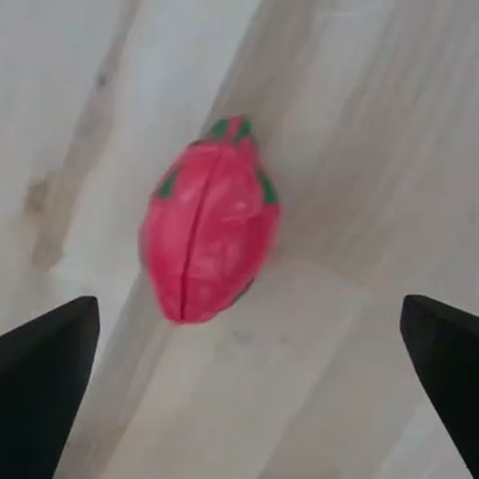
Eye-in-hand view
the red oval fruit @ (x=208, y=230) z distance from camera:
136 millimetres
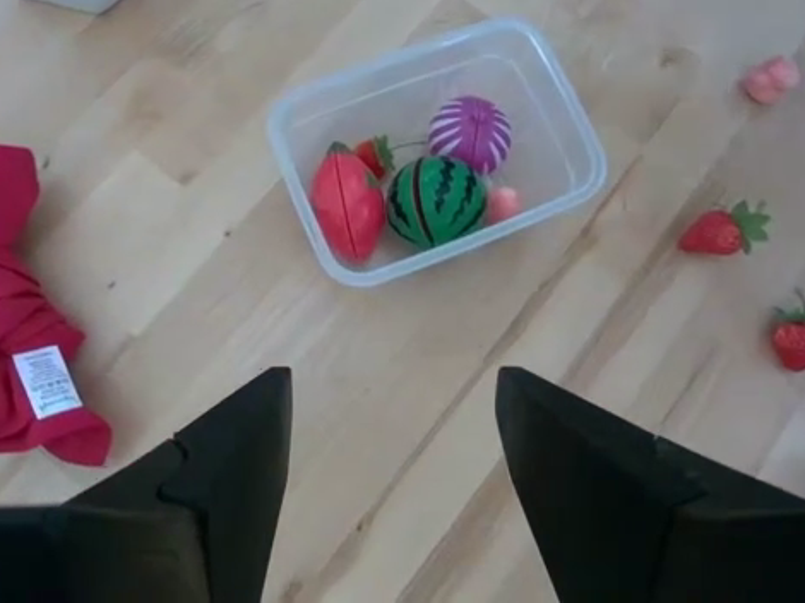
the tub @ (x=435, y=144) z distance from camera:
367 millimetres
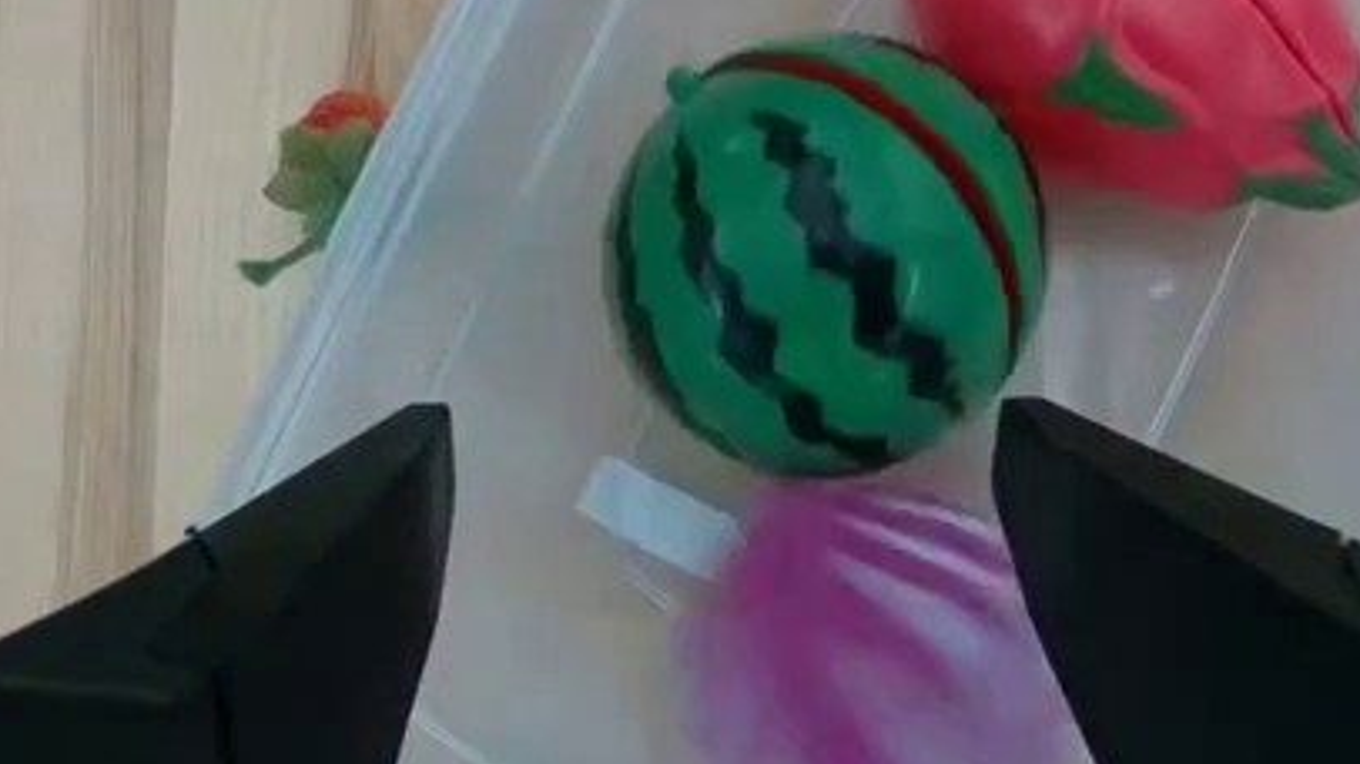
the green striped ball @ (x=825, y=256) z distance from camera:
132 millimetres
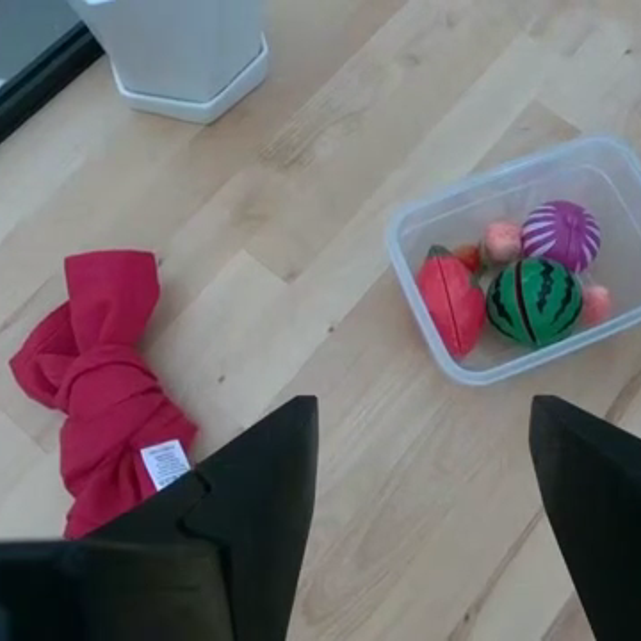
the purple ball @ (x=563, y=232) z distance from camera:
397 millimetres
